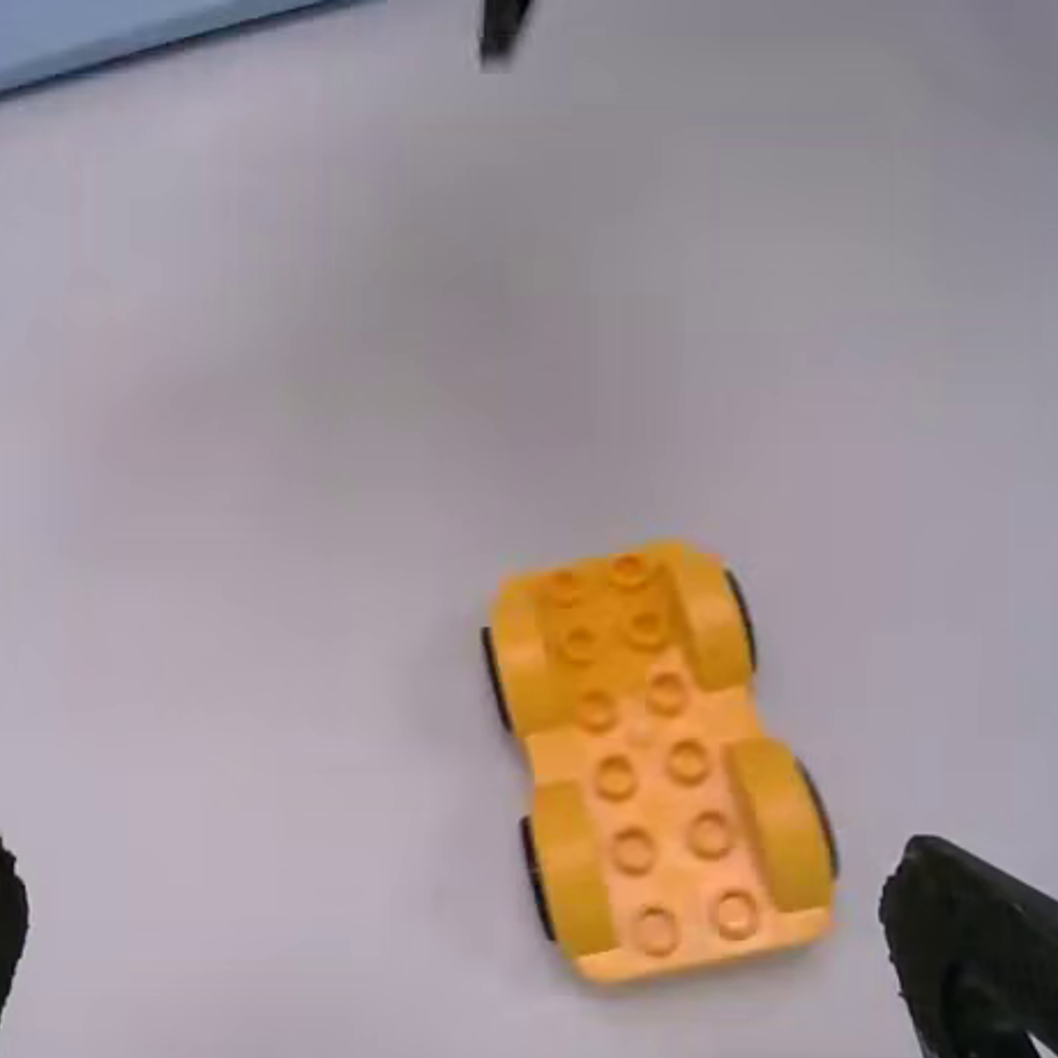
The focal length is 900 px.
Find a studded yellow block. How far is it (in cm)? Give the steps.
Location: (678, 830)
Endpoints: (611, 559), (707, 965)
Size in the image = √((707 − 611)² + (965 − 559)²) = 417 px
True size ≈ 9.1 cm
Depth = focal length × true size / size in the image = 900 × 9.1 / 417 = 19.6 cm
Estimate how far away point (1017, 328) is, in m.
0.26
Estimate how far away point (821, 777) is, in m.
0.21
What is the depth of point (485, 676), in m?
0.24
